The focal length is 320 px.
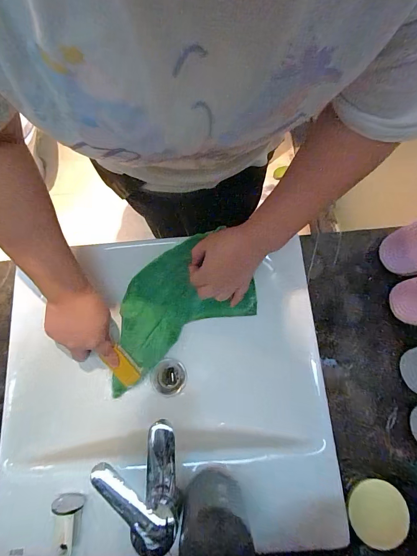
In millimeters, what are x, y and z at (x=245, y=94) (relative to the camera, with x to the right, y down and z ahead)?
(26, -132, 220)

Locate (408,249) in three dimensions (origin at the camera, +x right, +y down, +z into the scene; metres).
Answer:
(0.357, -0.052, 0.584)

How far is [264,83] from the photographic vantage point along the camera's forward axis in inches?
8.47

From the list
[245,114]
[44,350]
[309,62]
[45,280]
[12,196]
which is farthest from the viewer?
[44,350]

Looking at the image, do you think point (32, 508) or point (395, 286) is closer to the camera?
point (32, 508)

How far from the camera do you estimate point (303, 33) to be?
0.188 m

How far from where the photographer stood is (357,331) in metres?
0.627

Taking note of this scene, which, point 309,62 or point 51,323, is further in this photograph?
point 51,323

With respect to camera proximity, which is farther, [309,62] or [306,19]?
[309,62]

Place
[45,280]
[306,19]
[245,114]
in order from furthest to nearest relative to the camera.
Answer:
[45,280], [245,114], [306,19]

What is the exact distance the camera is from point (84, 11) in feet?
0.564

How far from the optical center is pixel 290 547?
0.432m

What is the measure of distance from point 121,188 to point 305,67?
49.5 cm

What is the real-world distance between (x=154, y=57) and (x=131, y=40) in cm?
1.8

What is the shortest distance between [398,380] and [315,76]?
56.5cm

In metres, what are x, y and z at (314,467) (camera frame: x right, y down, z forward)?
(0.141, 0.253, 0.453)

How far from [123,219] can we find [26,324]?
1.001 meters

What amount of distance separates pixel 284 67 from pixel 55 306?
0.412m

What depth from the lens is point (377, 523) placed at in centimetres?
48.1

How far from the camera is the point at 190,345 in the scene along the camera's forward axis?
0.577 m

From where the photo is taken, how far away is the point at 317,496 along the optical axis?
44.2cm

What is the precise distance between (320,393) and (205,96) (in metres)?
0.418

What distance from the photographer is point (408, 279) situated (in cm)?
57.4
